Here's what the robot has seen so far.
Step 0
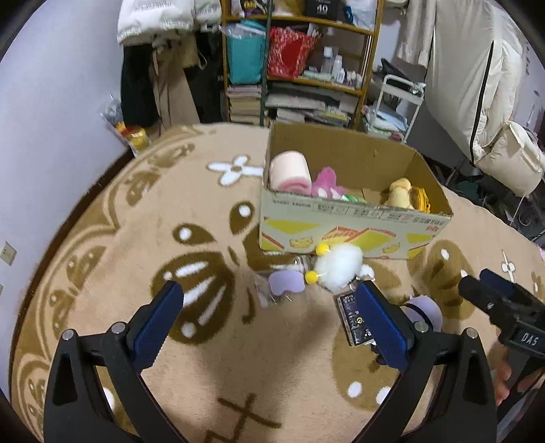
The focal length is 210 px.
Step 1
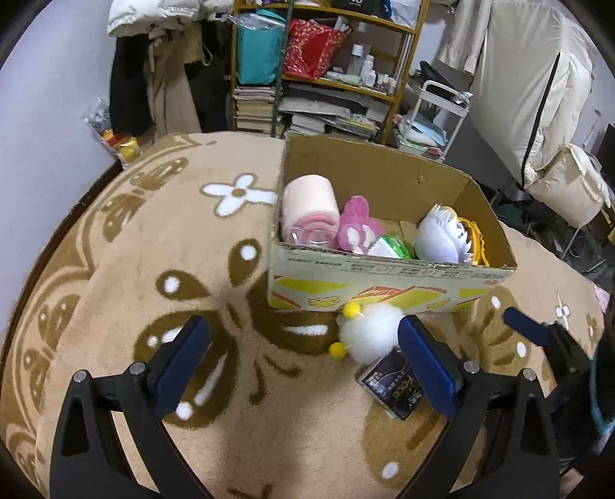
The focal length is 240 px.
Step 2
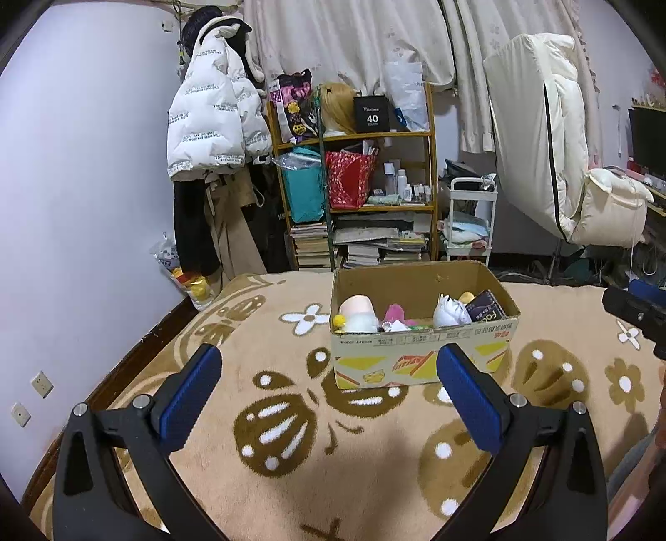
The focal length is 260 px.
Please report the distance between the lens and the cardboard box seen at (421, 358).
0.286 meters

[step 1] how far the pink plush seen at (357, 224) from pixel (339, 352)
0.125 meters

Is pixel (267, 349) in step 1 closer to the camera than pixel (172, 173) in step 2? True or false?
true

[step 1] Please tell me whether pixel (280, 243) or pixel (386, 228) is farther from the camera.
pixel (386, 228)

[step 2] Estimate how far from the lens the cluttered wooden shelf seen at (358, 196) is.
1.079 meters

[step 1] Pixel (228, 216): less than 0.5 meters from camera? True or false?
true

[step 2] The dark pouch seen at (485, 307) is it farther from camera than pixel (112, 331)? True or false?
false

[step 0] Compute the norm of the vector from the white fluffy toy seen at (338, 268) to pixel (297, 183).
0.109 meters

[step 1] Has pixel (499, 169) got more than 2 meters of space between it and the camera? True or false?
false

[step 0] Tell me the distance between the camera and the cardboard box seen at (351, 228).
0.218 meters

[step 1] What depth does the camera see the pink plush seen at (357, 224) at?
0.235 meters

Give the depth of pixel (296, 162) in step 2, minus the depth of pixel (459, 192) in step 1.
0.739 meters

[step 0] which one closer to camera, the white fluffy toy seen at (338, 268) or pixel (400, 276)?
the white fluffy toy seen at (338, 268)

